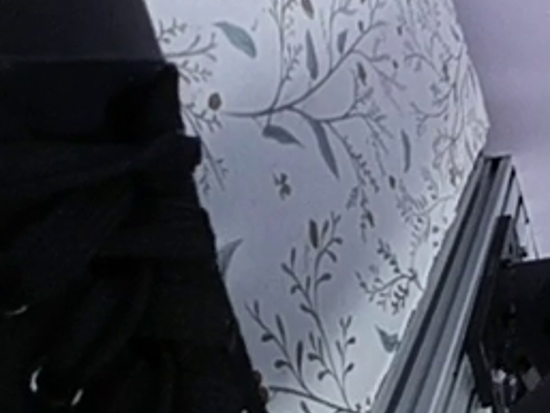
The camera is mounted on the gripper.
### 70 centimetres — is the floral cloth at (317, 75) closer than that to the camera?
Yes.

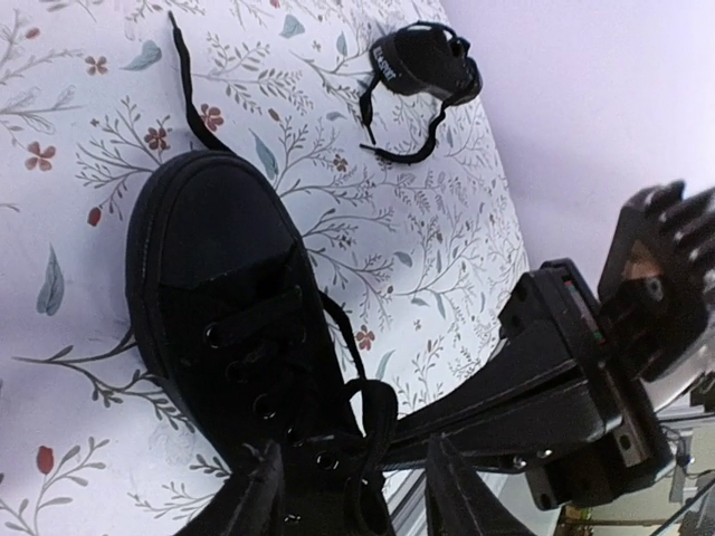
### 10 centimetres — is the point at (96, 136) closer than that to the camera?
No.

